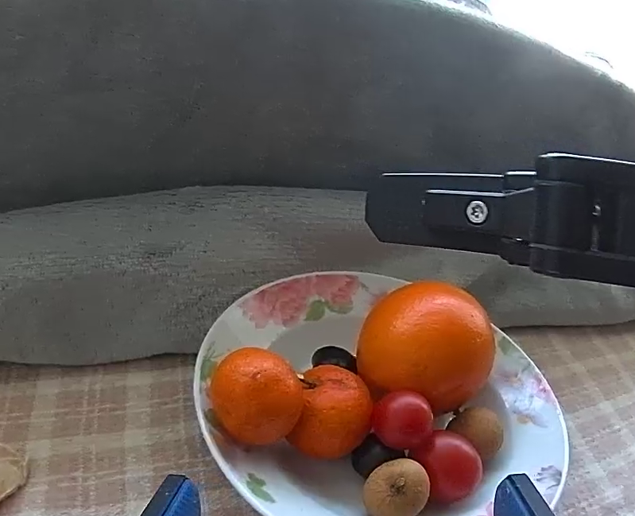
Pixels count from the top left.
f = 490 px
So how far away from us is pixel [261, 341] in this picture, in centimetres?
Maybe 23.9 cm.

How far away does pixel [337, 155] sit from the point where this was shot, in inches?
About 10.9 in from the camera.

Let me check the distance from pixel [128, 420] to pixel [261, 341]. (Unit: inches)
Close to 3.0 in.

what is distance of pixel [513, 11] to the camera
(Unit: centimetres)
Roughly 109.1 cm.

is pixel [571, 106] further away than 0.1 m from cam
yes

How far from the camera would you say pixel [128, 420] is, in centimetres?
Close to 20.8 cm.

